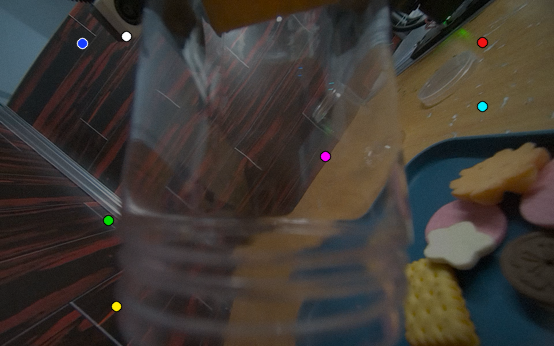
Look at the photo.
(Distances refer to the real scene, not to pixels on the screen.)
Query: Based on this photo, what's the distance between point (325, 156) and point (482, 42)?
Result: About 30.0 centimeters
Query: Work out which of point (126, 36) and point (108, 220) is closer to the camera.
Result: Point (126, 36)
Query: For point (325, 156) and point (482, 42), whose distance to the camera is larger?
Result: Point (482, 42)
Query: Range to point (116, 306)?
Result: About 34.5 centimeters
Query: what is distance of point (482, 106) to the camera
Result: About 18.4 centimeters
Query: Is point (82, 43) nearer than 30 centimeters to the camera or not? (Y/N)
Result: N
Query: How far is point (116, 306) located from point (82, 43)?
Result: About 78.6 centimeters
